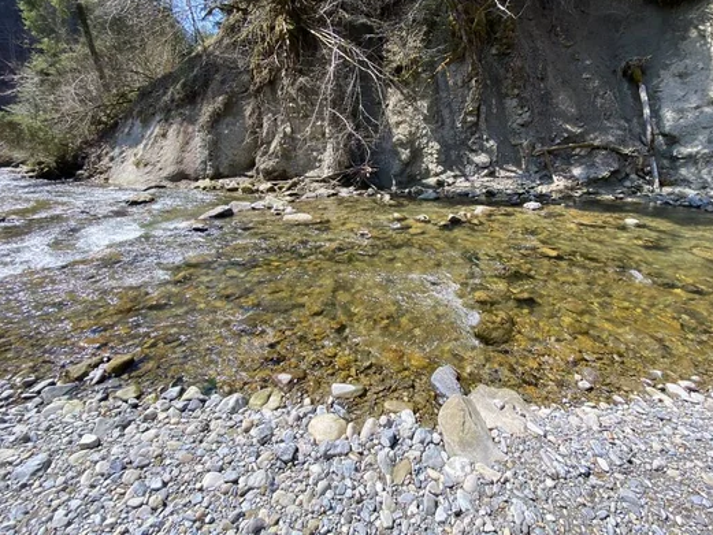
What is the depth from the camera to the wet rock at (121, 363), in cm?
206.4
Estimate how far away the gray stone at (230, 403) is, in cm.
181.4
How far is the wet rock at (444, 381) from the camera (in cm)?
203.0
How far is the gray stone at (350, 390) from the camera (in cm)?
196.5
